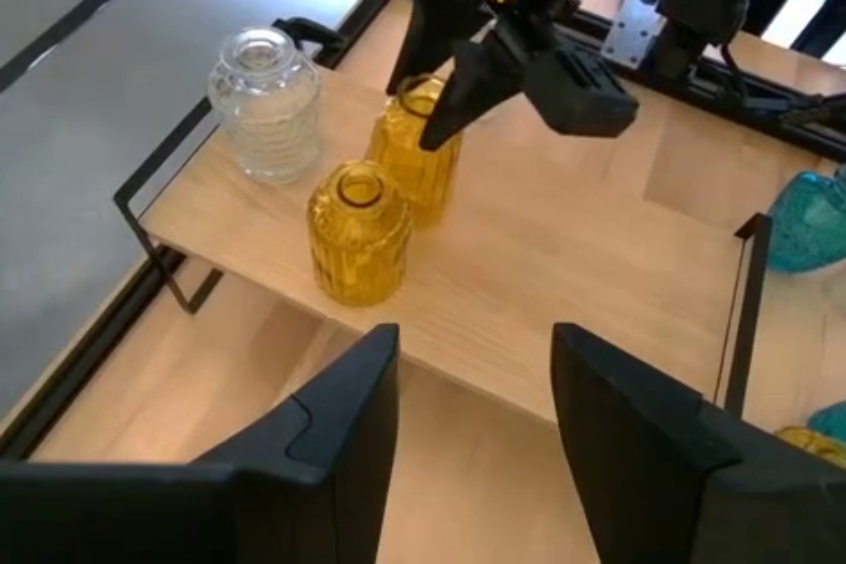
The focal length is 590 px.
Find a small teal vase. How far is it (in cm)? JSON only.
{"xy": [821, 228], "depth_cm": 54.0}
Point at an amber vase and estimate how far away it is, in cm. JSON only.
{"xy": [360, 208], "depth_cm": 32.3}
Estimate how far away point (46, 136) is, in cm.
160.9
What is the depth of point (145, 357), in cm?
50.5
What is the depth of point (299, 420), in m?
0.067
